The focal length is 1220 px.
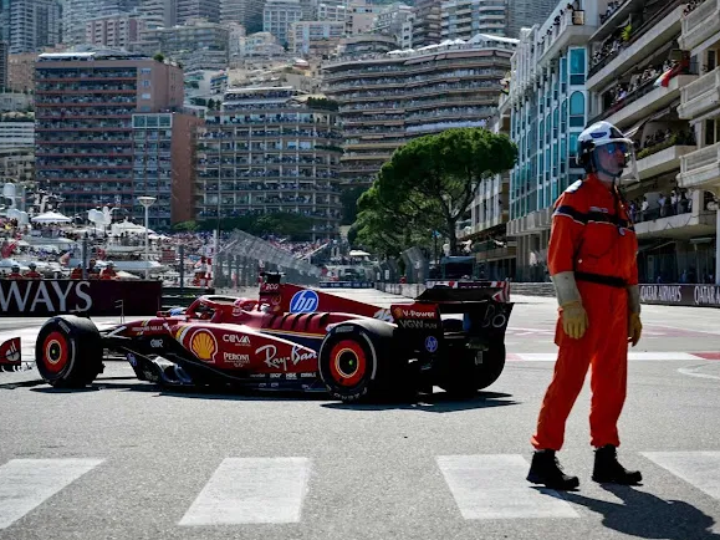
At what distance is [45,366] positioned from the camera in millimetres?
12437

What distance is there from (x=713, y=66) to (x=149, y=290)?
27.5m

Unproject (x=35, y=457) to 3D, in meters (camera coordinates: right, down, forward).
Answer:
(-2.02, 1.16, 7.58)

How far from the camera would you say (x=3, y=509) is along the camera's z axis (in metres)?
5.91

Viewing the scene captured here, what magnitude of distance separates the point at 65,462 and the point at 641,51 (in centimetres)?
5805

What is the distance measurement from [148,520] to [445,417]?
13.8 ft

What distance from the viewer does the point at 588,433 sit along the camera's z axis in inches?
335

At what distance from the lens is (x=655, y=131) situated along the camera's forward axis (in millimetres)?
59607

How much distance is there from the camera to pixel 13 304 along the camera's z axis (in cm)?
3150

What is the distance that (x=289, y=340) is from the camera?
1127 centimetres

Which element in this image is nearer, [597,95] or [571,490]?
[571,490]

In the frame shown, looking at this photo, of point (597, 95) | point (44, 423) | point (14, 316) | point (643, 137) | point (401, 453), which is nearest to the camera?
point (401, 453)

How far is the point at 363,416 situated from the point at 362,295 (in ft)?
190

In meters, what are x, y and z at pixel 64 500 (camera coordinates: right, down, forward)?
(-1.49, 1.16, 6.13)

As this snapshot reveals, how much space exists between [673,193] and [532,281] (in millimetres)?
23463

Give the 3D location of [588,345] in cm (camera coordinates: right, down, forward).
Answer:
(124, 41, 660)

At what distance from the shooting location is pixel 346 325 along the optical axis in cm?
1039

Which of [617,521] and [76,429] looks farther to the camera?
[76,429]

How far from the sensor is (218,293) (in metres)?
44.1

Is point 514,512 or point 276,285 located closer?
point 514,512

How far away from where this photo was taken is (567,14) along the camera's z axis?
77.8 m

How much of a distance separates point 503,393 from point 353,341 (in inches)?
75.0

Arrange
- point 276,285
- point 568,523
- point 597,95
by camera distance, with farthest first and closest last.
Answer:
1. point 597,95
2. point 276,285
3. point 568,523
